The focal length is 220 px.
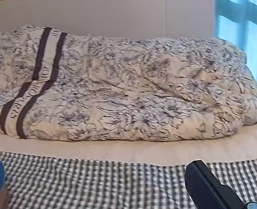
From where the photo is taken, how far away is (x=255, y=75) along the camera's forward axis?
58.66 inches

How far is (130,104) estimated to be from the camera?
79.6cm

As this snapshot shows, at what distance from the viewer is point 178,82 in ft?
2.78

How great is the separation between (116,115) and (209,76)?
41.7cm

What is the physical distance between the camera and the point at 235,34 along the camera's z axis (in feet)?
4.53

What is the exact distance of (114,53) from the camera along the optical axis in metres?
1.04

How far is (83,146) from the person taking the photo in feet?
2.35

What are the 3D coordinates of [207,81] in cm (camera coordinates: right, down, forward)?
(32.1, -8.9, 83.5)

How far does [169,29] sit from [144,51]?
1.498 feet

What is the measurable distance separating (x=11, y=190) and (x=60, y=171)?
6.00 inches

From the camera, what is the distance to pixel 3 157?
0.63 meters

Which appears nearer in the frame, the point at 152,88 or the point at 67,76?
the point at 152,88

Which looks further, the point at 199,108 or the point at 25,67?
the point at 25,67

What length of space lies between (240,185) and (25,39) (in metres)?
1.11

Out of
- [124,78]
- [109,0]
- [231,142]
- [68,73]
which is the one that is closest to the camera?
[231,142]

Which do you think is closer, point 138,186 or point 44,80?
point 138,186

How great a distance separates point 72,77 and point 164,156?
2.033 feet

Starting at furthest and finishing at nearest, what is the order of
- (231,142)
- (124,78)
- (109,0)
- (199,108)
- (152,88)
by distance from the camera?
(109,0) → (124,78) → (152,88) → (199,108) → (231,142)

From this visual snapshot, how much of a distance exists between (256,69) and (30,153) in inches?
63.07

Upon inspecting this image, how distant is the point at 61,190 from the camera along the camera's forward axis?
52.7 centimetres

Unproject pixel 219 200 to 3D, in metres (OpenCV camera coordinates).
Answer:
(0.042, 0.042, 0.085)

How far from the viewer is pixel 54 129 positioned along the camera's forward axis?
0.73 m

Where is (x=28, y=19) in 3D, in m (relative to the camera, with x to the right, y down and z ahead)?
(-0.700, -0.611, 1.355)
